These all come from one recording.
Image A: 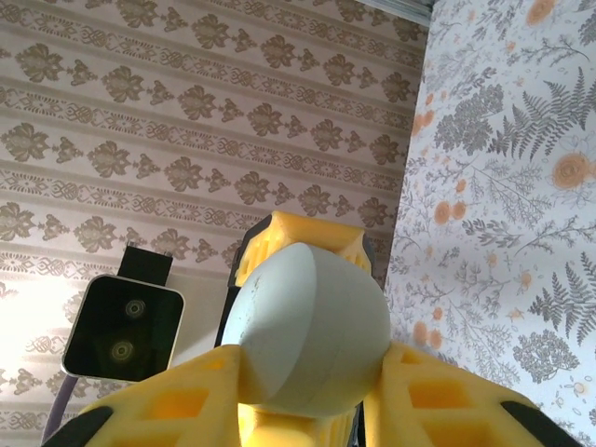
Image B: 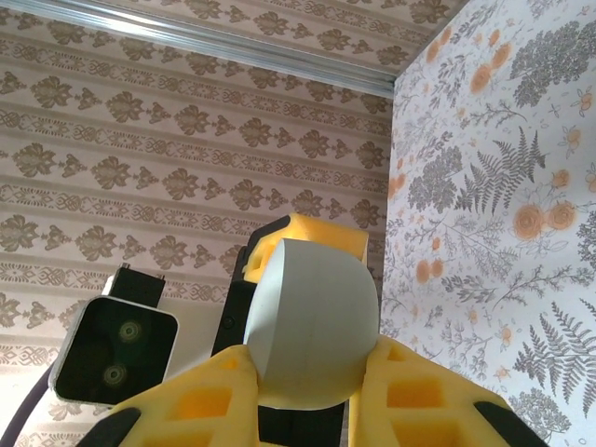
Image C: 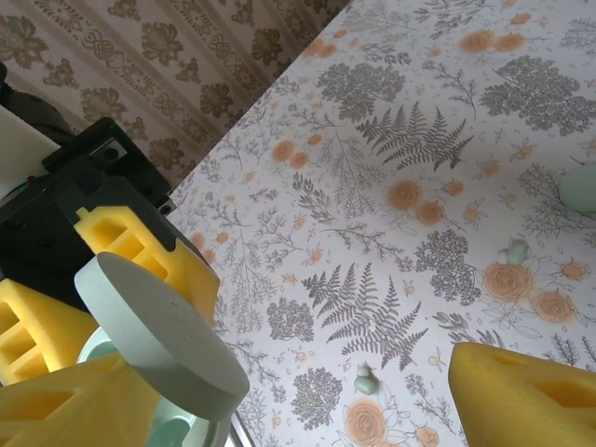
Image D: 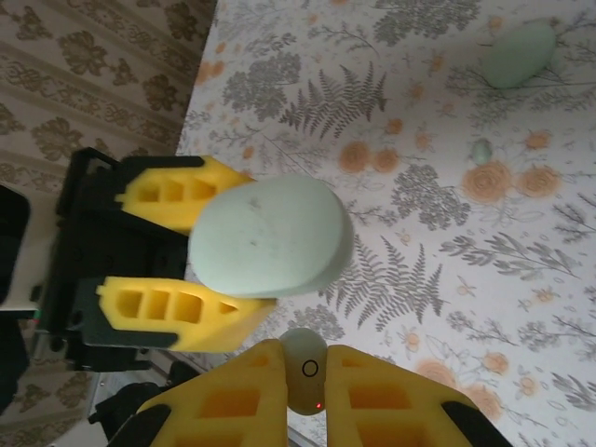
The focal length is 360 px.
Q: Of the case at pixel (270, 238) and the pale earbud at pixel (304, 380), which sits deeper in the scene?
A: The case.
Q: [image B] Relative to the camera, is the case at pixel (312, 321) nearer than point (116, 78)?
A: Yep.
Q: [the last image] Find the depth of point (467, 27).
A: 0.376 metres.
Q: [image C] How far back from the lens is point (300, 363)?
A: 0.411 metres.
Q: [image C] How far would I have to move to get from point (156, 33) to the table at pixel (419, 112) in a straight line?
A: 0.433 metres.
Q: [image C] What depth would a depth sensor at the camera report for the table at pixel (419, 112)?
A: 0.478 metres.
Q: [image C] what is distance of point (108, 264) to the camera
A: 0.096 metres.
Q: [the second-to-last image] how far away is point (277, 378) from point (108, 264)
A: 0.363 metres.
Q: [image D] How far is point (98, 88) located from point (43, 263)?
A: 0.547 metres.
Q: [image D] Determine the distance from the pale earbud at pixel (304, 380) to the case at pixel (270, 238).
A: 0.047 metres.
